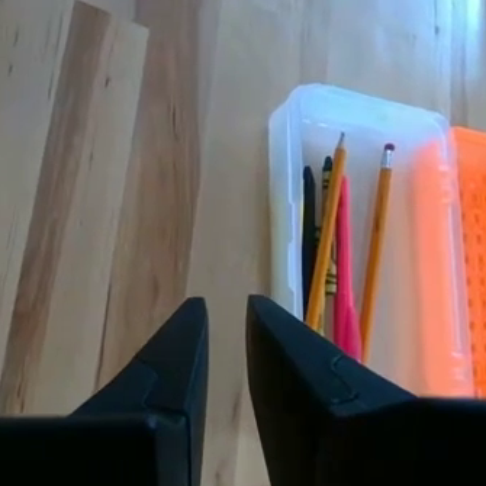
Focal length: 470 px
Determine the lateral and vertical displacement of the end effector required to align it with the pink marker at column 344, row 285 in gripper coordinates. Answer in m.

The gripper should go 0.09 meters to the right and 0.07 meters down.

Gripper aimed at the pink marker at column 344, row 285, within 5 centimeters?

Nope.

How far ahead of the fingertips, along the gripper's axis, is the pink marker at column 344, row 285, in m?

0.16 meters ahead.

